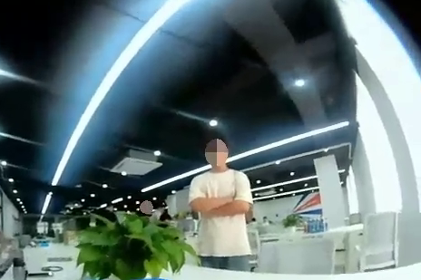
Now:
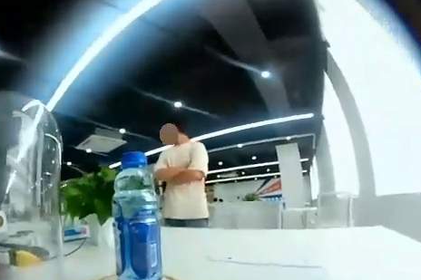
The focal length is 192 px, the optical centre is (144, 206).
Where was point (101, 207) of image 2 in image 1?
[123, 267]
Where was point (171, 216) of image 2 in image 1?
[212, 253]
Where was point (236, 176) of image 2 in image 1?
[274, 193]
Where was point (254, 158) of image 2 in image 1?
[292, 173]
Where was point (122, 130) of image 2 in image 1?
[157, 153]
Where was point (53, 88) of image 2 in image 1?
[80, 110]
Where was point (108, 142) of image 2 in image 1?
[143, 165]
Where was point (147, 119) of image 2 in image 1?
[182, 140]
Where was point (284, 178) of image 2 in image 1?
[323, 193]
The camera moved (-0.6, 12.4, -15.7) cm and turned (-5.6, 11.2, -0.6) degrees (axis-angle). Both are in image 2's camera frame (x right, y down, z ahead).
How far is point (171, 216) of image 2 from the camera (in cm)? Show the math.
In image 1: (212, 253)
Lens distortion: too large to triangulate
Estimated depth ≈ 145.9 cm
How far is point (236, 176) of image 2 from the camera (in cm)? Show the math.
In image 1: (274, 193)
Lens distortion: too large to triangulate
Estimated depth ≈ 495.7 cm
